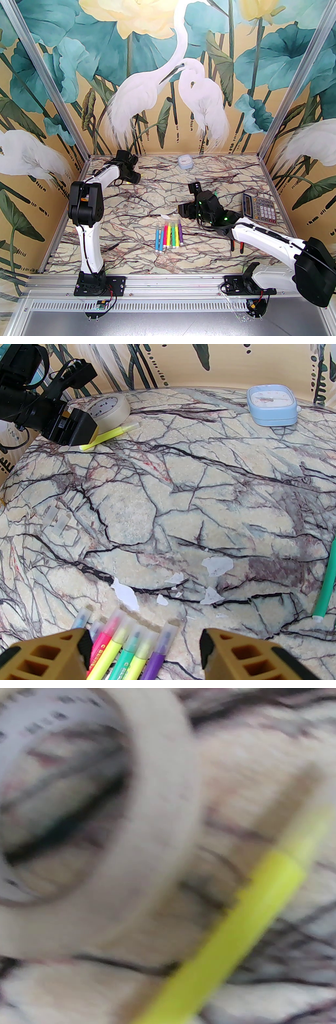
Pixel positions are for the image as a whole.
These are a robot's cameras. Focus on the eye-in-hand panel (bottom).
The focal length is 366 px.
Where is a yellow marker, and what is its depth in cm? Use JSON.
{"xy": [229, 933], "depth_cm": 12.3}
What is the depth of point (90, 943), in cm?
10.1
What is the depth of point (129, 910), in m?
0.10
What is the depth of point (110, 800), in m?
0.14
